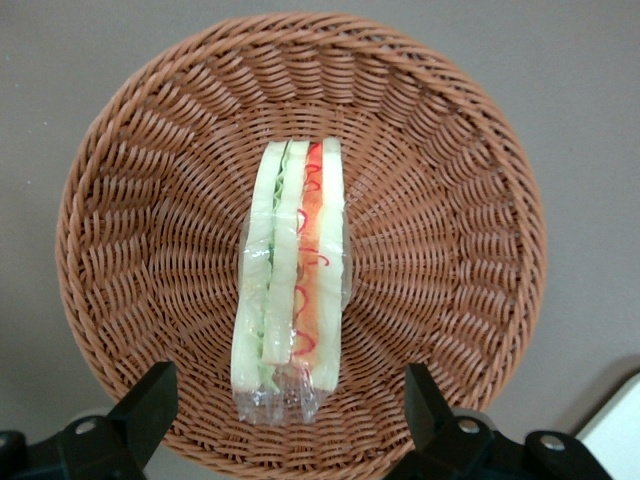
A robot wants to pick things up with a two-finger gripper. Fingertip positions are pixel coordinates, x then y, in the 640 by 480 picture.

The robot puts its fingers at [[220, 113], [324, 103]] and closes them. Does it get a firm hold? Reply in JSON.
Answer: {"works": false, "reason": "misses"}

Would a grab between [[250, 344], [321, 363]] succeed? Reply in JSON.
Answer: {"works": false, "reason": "too_narrow"}

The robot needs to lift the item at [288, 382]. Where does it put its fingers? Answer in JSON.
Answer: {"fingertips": [[202, 308], [376, 330]]}

